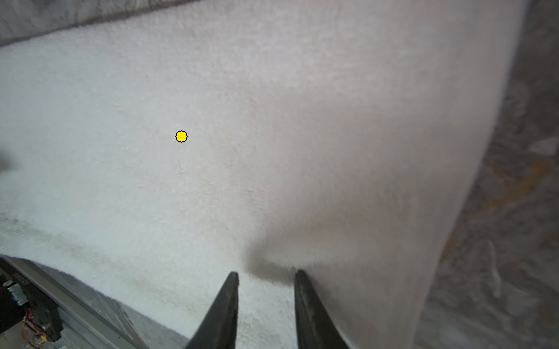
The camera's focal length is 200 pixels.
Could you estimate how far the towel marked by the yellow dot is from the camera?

10.4 cm

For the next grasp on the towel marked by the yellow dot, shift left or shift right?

left

